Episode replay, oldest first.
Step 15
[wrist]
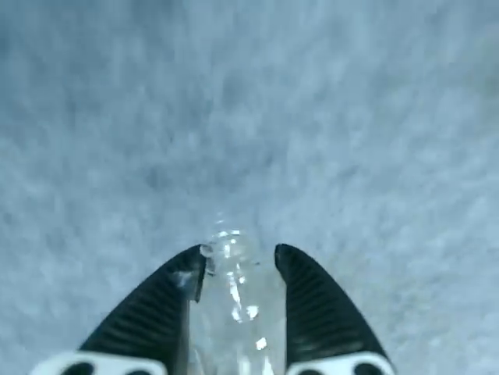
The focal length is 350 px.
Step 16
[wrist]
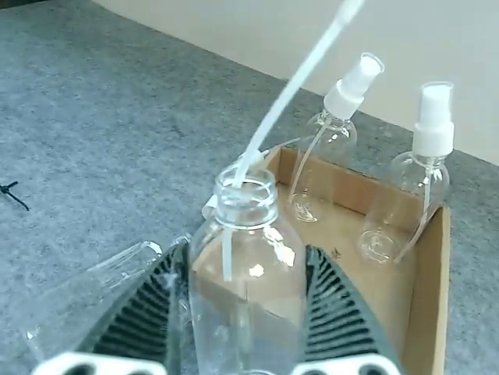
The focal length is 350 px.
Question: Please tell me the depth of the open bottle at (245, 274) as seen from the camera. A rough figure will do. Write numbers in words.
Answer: One hundred twelve millimetres.

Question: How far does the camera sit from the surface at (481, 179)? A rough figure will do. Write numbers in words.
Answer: Three hundred eighty-seven millimetres.

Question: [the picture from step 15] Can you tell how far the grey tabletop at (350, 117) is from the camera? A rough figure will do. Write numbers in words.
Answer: One hundred thirteen millimetres.

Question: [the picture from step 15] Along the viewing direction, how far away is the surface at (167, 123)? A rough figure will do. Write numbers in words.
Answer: One hundred nineteen millimetres.

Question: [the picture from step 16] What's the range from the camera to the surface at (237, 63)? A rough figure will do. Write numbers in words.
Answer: Five hundred twenty-two millimetres.

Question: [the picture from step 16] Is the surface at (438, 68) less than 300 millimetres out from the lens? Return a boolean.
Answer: False

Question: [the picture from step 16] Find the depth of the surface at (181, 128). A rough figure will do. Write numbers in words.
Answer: Three hundred eighty-nine millimetres.

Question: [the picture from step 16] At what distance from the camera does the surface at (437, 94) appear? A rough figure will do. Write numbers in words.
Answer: Two hundred three millimetres.

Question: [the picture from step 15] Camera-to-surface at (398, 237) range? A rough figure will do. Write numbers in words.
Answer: One hundred thirty-nine millimetres.

